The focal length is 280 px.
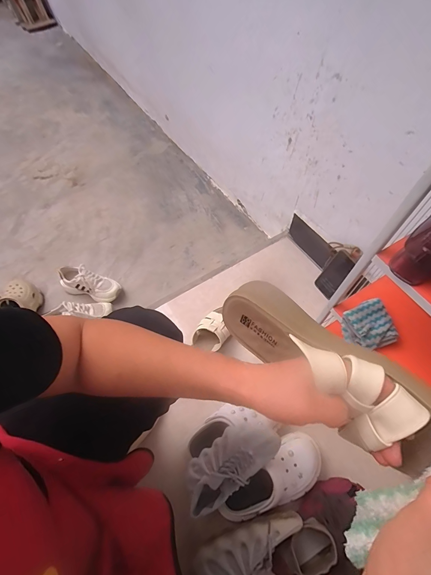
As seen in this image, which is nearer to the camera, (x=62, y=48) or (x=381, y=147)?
(x=381, y=147)

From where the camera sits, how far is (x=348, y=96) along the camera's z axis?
614 mm

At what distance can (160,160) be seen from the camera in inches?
56.00

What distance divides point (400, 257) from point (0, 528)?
1.687 ft

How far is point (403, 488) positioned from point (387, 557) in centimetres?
5.4

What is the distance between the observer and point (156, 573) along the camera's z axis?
15.78 inches

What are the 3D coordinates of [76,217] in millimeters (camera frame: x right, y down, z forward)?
(-649, -329, 1294)

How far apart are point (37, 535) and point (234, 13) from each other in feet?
4.35

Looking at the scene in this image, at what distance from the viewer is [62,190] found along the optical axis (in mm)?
1396

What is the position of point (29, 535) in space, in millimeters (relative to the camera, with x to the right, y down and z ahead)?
(-154, 205, 229)

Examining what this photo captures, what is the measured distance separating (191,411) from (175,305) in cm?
33.0

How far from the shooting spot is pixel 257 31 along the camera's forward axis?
0.99 m

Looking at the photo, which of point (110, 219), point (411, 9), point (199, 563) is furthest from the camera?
point (110, 219)

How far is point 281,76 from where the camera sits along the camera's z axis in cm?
74.6

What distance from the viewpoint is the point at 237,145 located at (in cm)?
112.8

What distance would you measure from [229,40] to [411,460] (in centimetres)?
130.4

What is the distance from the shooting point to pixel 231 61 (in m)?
1.05

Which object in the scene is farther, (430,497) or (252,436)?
(252,436)

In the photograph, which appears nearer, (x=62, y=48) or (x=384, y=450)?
(x=384, y=450)

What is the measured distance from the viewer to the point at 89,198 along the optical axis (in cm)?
136.6

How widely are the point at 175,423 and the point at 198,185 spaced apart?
109.3cm

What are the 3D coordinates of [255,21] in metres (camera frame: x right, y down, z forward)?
(0.137, -0.910, 0.947)

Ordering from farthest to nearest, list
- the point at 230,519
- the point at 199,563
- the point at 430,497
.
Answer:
the point at 230,519, the point at 199,563, the point at 430,497
